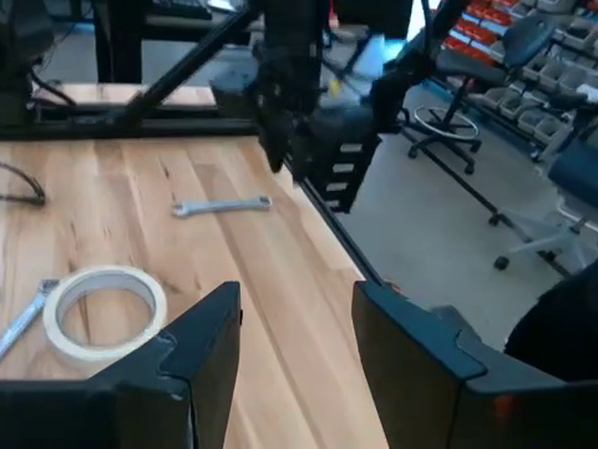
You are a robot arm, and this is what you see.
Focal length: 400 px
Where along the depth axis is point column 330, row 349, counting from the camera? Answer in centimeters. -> 38.2 centimeters.
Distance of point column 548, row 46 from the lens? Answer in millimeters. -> 2980 millimeters.
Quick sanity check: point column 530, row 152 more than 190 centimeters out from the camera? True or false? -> True.
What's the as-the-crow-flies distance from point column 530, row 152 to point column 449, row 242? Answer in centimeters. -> 157.8 centimeters.
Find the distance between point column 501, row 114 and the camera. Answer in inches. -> 129.1 inches.
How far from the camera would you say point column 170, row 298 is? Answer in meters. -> 0.376 meters.
